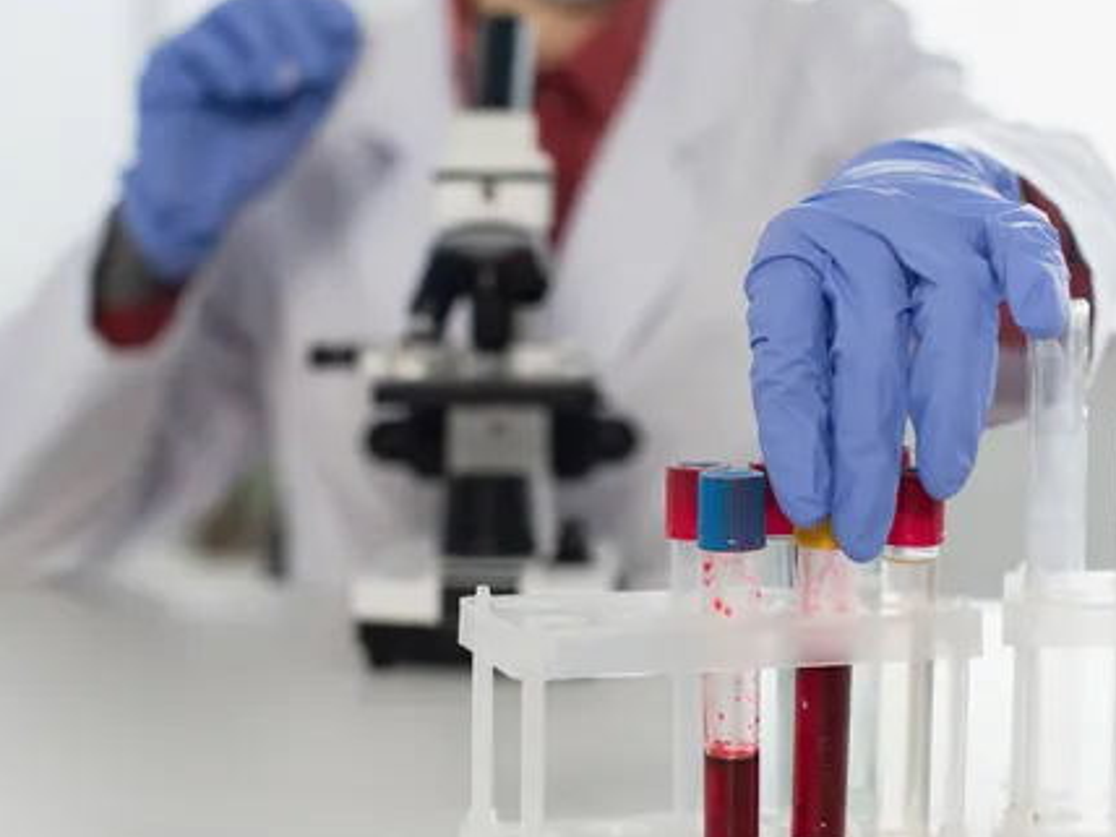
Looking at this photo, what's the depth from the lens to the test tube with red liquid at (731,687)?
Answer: 86.3 centimeters.
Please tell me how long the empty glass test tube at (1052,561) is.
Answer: 15.9 centimeters.
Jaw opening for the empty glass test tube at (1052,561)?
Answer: 1.8 centimeters.
